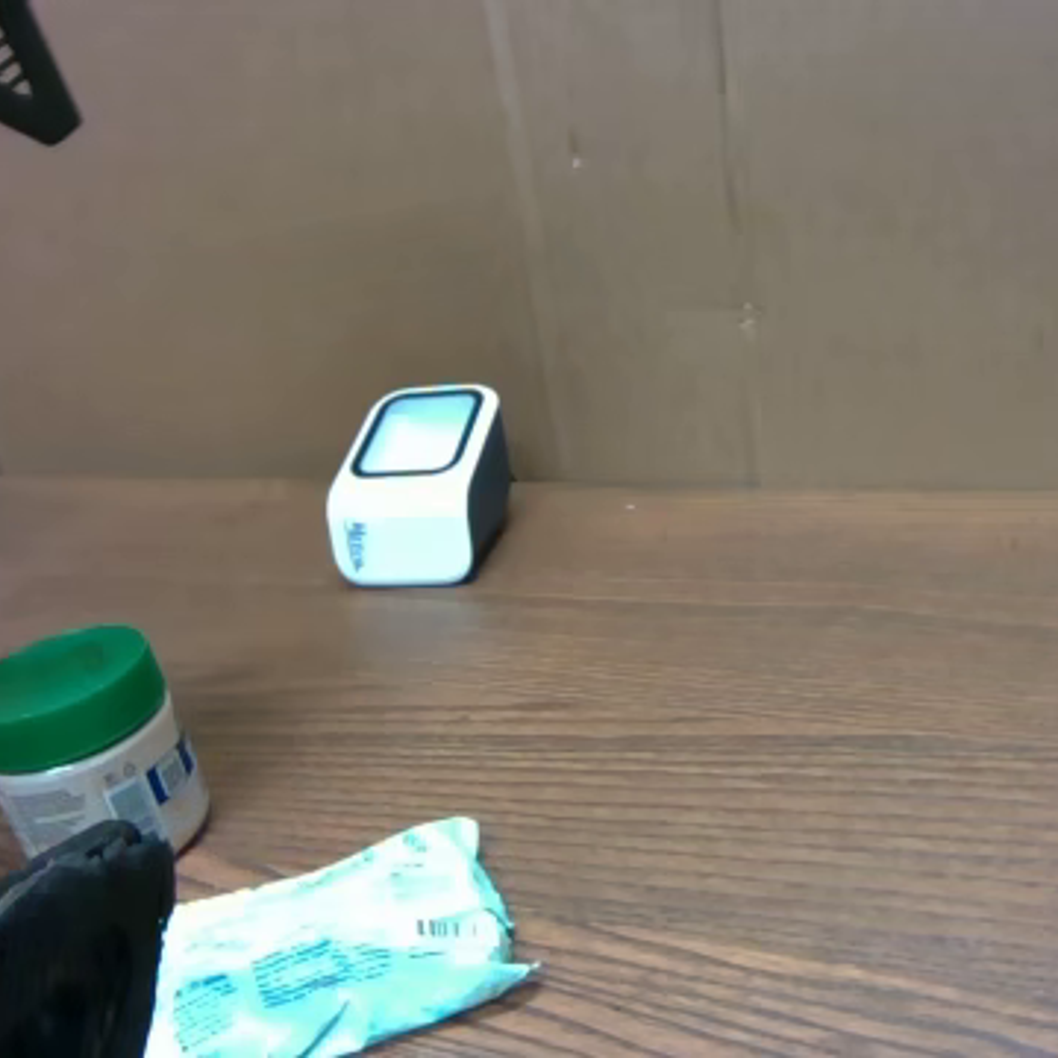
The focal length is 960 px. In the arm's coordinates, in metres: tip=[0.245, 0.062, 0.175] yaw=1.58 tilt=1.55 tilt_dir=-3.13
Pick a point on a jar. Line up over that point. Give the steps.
Jar: pixel (69, 721)
Where the gripper would land: below the picture
Gap right in the picture ≈ -0.225 m
Gap up in the picture ≈ 0.203 m
Picture right, in the arm's axes = (cos(yaw), sin(yaw)) = (cos(1.58), sin(1.58)) = (-0.009, 1.000)
Picture up, in the arm's axes = (-sin(yaw), cos(yaw)) = (-1.000, -0.009)
Move = gap right * picture right + gap up * picture up = -0.225 * (-0.009, 1.000) + 0.203 * (-1.000, -0.009) = (-0.201, -0.227) m
New position = tip + move = (0.245, 0.062) + (-0.201, -0.227) = (0.044, -0.165) m
Distance to move = sqrt((-0.201)^2 + (-0.227)^2) = 0.303 m
Already lined up (within 0.02 m)? 0.303 >= 0.02, so no
